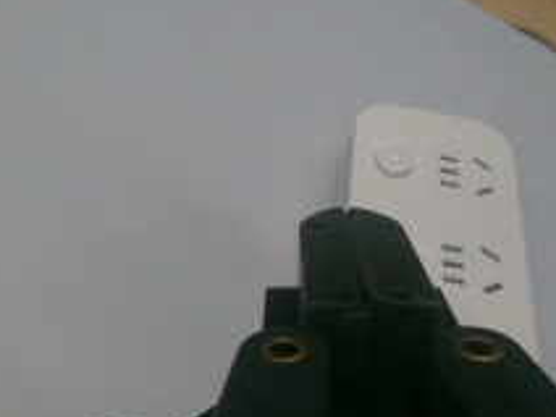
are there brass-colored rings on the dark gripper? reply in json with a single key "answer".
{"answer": "yes"}
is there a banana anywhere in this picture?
no, there's no banana in view.
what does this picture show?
a dark gripper with its jaws closed is in front of a white power strip lying on a pale grey surface.
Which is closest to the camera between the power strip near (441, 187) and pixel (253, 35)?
power strip near (441, 187)
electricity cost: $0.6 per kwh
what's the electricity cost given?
$0.6 per kwh
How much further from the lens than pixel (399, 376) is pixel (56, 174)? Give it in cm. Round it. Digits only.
16
